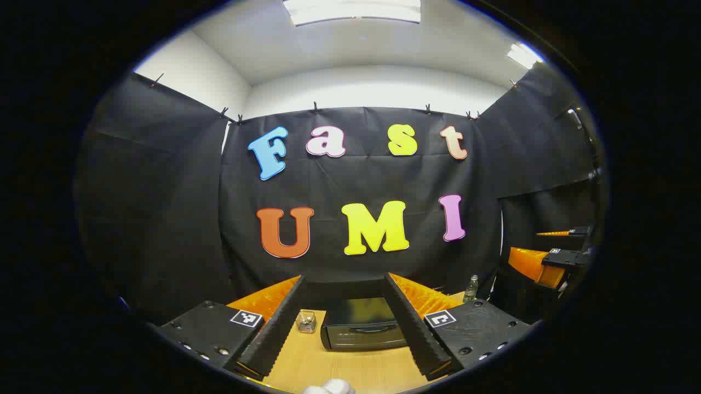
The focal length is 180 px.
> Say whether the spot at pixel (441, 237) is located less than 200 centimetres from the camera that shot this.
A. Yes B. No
A
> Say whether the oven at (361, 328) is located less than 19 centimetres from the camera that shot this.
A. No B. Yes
A
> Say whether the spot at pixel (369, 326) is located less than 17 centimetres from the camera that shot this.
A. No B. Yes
A
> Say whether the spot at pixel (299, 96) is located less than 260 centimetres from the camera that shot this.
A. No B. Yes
B
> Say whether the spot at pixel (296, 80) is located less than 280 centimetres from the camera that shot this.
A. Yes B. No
A
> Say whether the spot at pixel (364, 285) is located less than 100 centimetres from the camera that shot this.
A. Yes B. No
A
